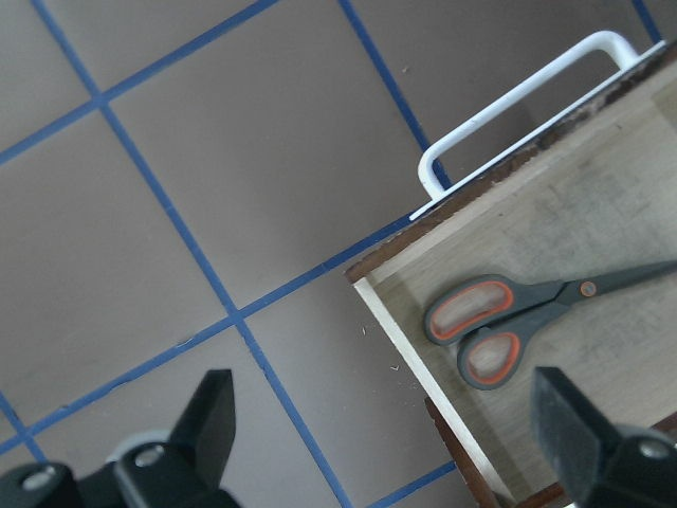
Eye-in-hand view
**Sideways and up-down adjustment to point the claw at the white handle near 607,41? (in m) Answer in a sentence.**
Translate 0.155 metres right and 0.140 metres up.

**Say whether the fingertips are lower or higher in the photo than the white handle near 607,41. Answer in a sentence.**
The fingertips are lower in the photo.

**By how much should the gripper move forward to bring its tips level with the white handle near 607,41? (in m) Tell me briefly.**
About 0.201 metres.

